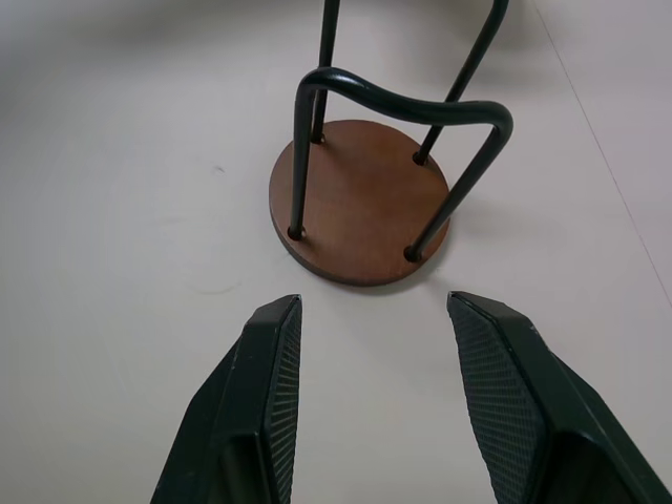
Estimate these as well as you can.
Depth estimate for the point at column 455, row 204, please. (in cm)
16.8
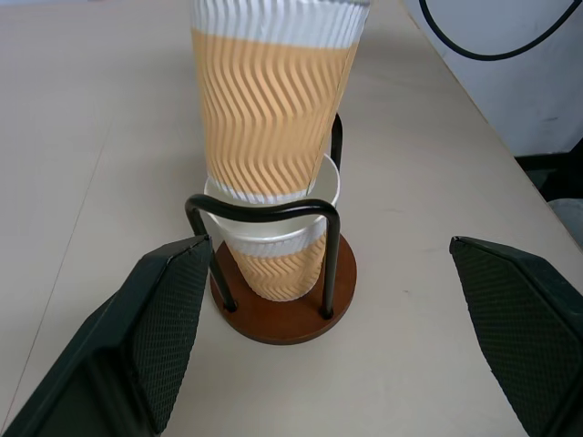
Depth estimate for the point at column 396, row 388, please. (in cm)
21.7
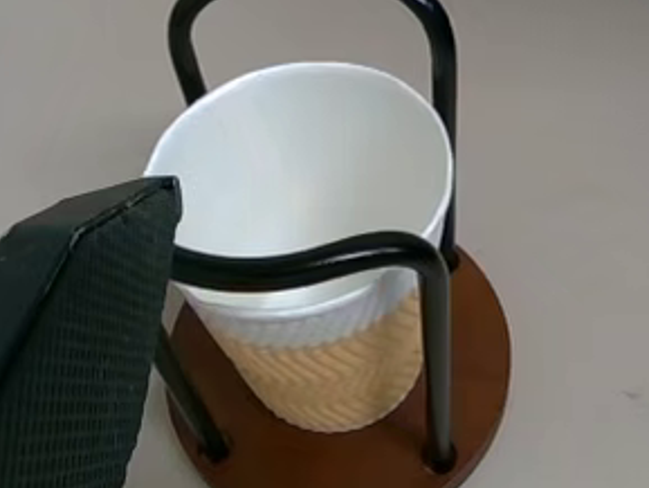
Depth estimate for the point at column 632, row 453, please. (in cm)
25.3
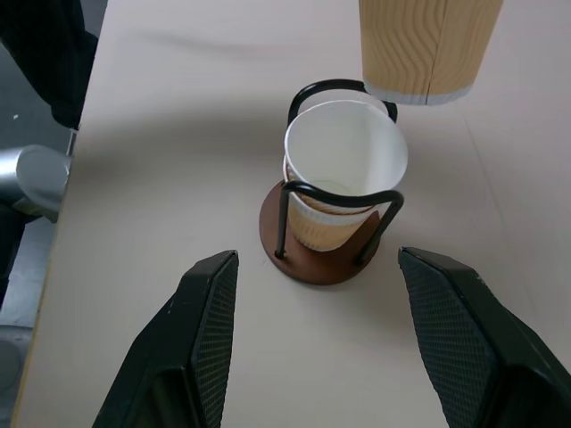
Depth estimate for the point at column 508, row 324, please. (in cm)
6.5
